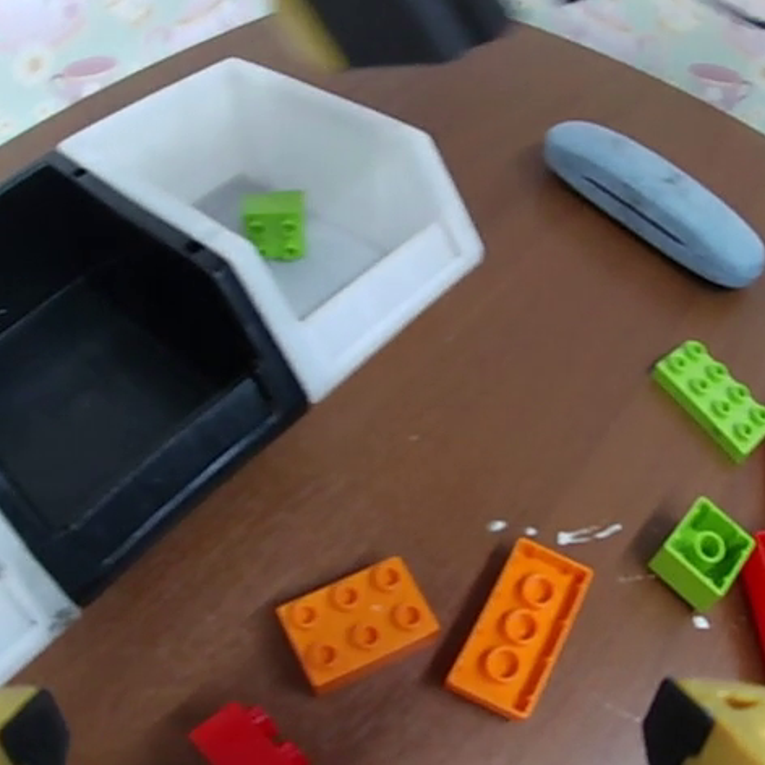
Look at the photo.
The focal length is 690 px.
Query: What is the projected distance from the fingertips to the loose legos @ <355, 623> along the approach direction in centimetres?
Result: 11.0
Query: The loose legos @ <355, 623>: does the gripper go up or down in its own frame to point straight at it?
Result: down
